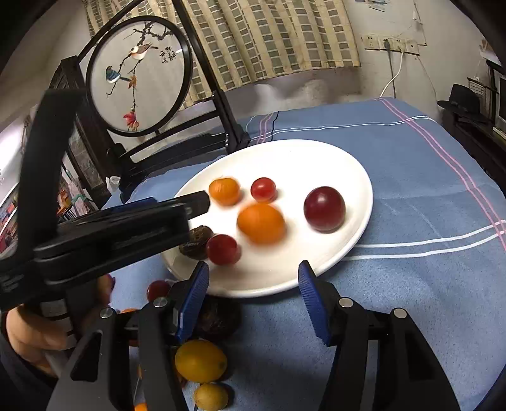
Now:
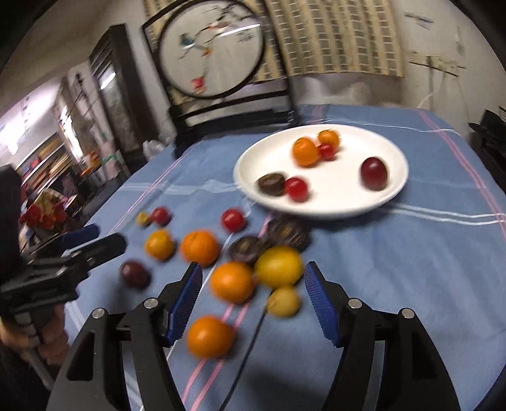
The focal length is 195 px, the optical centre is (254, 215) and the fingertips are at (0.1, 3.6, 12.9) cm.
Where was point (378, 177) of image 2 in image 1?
[331, 213]
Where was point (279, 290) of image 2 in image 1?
[200, 389]
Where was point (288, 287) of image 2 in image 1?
[211, 385]
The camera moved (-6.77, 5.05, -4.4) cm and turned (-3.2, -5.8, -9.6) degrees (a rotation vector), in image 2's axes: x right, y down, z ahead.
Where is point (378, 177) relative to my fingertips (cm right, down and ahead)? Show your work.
In image 1: (331, 213)
Lens distortion: too large to triangulate
Estimated depth ≈ 19.8 cm
Right of the camera ≈ 15.1 cm
Down from the camera ≈ -4.6 cm
From the fingertips = (right, down, depth) - fingertips = (15.1, -4.6, 19.8) - (0.1, 3.6, 12.9) = (15.0, -8.2, 6.9) cm
Is that point where the fingertips would close? no
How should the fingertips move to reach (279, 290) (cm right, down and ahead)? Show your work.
In image 1: (200, 389)
Lens distortion: too large to triangulate
Estimated depth ≈ 14.8 cm
Right of the camera ≈ 2.0 cm
Down from the camera ≈ 6.0 cm
From the fingertips = (right, down, depth) - fingertips = (2.0, 6.0, 14.8) - (0.1, 3.6, 12.9) = (1.9, 2.4, 1.9) cm
Is that point where the fingertips would close? no
